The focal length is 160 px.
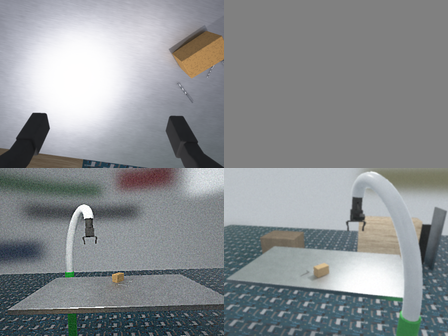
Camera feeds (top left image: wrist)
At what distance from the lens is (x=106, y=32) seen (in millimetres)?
376

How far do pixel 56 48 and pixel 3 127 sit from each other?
318 mm

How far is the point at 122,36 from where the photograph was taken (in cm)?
38.1

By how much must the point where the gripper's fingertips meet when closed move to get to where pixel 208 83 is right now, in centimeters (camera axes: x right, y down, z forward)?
(26.4, -2.8, 33.5)

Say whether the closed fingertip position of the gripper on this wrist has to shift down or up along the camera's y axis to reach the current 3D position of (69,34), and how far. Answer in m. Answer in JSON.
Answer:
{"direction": "up", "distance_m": 0.140}

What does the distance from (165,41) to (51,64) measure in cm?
28.6

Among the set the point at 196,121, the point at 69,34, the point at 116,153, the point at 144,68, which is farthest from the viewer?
the point at 116,153

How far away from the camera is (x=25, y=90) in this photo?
0.44m

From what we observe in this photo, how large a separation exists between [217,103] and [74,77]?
1.364 ft

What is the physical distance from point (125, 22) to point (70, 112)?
293 millimetres

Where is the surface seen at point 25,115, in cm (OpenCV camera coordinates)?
(-25.8, 9.4, 48.1)

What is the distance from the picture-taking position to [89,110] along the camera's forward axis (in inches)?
18.79

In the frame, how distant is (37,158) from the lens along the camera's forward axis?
153.3 cm

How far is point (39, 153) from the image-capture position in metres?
1.58

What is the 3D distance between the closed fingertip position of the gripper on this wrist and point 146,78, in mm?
341

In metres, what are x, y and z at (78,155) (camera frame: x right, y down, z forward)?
(-0.115, 0.247, 0.564)

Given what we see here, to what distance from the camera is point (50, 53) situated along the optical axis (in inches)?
15.60

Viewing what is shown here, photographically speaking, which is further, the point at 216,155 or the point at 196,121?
the point at 216,155

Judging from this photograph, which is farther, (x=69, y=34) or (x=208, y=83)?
(x=208, y=83)

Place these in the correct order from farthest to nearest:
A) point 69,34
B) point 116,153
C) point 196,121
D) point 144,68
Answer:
1. point 116,153
2. point 196,121
3. point 144,68
4. point 69,34

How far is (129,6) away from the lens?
0.35 m

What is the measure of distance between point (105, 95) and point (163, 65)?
17.5 cm

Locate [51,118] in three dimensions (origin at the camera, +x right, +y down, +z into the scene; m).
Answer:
(-0.182, 0.105, 0.488)

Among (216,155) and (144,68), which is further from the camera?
(216,155)

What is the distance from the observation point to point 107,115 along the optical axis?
487 millimetres

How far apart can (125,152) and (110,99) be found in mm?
226

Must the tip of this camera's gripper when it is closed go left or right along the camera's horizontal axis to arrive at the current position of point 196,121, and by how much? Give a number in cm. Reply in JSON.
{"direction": "right", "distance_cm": 26.5}
